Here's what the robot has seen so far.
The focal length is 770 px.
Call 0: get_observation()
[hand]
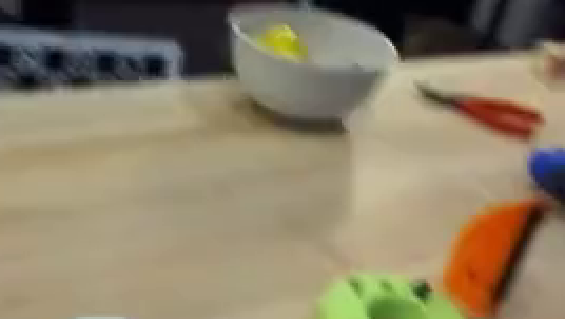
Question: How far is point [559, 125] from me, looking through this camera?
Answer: 0.831m.

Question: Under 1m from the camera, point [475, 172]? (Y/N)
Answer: Y.

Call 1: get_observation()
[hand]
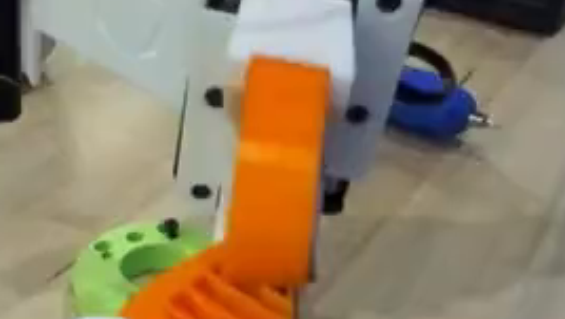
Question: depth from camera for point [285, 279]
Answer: 0.170m.

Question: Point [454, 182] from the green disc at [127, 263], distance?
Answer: 0.243m.

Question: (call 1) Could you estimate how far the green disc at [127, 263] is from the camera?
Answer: 0.423m.

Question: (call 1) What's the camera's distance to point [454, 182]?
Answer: 0.544m.

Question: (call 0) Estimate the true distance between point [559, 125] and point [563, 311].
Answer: 0.362m.

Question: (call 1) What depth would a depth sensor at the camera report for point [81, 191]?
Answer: 0.510m.

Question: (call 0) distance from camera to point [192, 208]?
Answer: 0.539m.

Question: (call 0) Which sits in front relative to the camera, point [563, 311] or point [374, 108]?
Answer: Point [563, 311].

